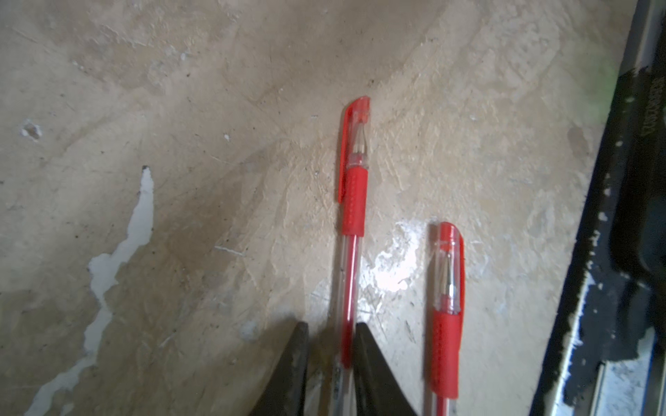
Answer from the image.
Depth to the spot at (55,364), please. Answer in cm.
8.8
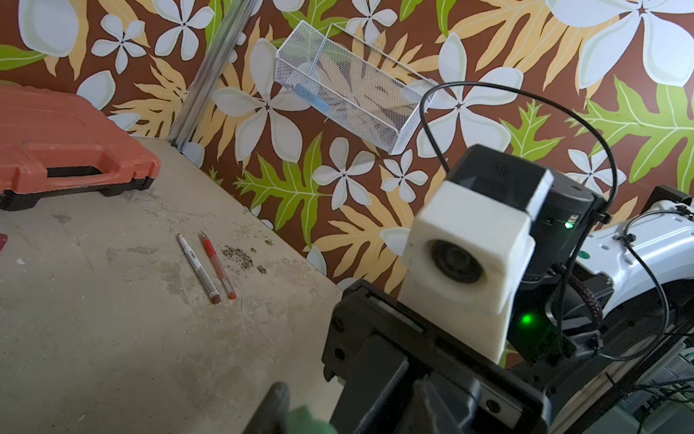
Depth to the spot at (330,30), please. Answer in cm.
70.2
